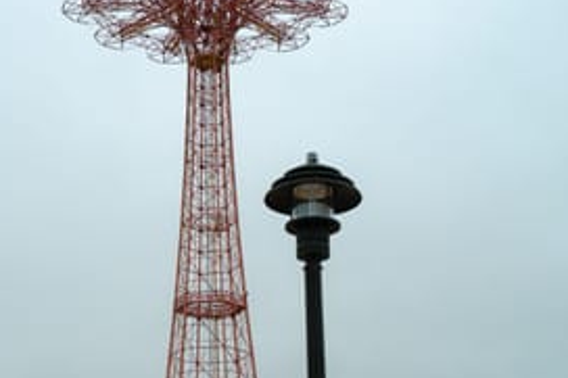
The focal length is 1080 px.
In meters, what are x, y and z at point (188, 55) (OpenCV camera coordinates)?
(-4.40, -6.13, 50.07)

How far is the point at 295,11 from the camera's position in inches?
1846

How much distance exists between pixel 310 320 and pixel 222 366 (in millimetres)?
37624

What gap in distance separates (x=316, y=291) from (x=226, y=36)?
3921 centimetres

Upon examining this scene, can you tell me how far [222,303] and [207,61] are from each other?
11.4 metres

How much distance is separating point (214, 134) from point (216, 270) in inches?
260

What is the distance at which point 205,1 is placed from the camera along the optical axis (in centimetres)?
4696

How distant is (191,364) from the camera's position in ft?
153

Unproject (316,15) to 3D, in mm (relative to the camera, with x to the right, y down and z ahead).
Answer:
(1332, -7363, 47007)

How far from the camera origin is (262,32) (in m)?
48.6

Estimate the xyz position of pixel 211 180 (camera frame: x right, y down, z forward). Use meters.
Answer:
(-3.30, -0.38, 49.16)

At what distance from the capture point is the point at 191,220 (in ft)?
158

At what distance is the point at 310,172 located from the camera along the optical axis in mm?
10489

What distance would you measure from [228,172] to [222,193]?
992mm

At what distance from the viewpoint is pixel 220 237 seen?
48338mm

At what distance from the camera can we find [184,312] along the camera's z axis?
46503 mm

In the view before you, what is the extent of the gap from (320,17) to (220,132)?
7207mm

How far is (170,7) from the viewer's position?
46.5 metres
